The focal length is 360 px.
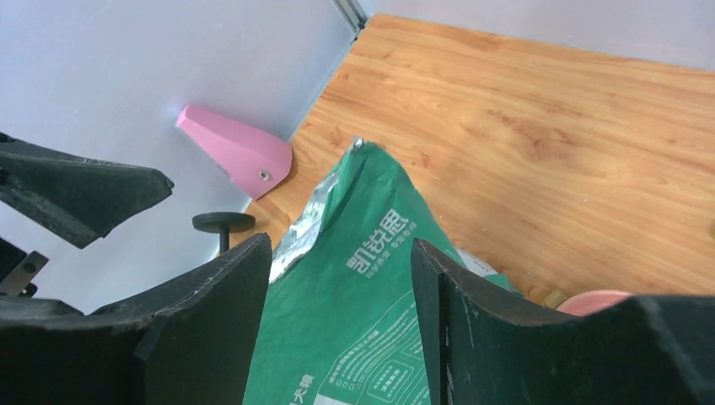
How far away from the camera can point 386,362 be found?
0.229 metres

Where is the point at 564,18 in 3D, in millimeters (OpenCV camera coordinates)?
(285, -245, 483)

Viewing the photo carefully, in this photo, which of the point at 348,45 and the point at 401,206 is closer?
the point at 401,206

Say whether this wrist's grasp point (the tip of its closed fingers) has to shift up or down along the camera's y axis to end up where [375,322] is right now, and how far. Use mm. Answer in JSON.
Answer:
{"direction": "down", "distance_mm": 54}

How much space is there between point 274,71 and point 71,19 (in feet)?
1.052

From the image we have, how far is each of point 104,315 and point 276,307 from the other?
0.126 metres

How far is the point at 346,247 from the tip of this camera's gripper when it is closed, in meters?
0.037

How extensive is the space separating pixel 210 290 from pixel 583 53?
1.959ft

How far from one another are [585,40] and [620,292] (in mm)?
343

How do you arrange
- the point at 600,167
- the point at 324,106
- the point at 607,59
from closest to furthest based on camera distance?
the point at 600,167
the point at 607,59
the point at 324,106

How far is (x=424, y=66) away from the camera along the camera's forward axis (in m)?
0.636

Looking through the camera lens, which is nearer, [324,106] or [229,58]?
[229,58]

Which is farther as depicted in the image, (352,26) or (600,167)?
(352,26)

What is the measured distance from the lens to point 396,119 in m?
0.625

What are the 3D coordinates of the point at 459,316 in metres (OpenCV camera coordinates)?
(0.023, 0.026, 0.080)

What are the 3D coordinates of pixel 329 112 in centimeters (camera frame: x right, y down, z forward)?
(-4.8, -17.2, 70.9)

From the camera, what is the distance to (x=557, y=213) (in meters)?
0.453

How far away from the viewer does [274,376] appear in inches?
8.34

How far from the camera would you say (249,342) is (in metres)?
0.120

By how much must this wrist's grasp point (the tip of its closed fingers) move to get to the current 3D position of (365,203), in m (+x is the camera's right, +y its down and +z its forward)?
(0.012, -0.016, 0.030)

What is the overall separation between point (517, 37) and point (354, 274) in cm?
54.1

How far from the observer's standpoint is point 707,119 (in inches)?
16.19

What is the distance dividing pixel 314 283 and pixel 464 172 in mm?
399

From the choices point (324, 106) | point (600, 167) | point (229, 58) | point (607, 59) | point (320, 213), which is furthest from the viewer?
point (324, 106)

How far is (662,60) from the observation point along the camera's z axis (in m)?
0.452

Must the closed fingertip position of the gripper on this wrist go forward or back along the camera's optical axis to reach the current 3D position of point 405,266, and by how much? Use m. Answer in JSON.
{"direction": "forward", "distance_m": 0.050}

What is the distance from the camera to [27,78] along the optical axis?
465mm
